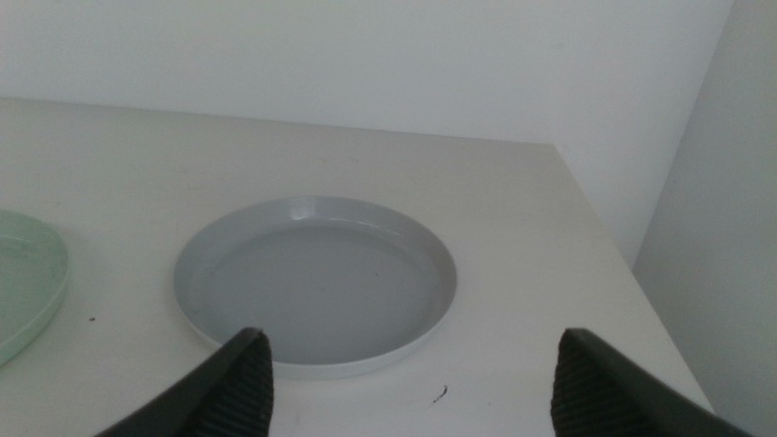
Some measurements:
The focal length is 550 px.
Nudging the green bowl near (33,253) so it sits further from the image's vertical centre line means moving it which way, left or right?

left

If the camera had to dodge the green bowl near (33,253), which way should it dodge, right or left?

right

